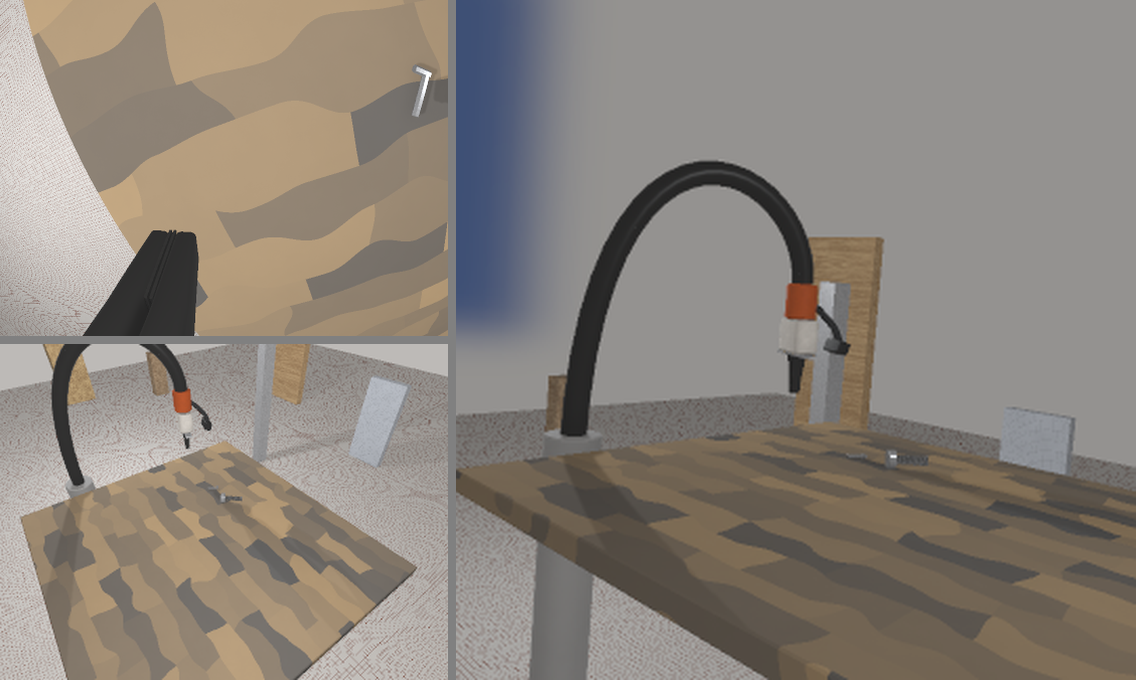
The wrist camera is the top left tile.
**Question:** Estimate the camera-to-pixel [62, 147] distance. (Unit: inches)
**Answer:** 40.7 inches.

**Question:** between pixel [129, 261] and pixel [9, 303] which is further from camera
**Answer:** Pixel [9, 303].

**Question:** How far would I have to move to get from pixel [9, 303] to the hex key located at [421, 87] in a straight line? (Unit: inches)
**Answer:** 111.2 inches.

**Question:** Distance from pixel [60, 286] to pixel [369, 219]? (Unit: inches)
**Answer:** 72.4 inches.

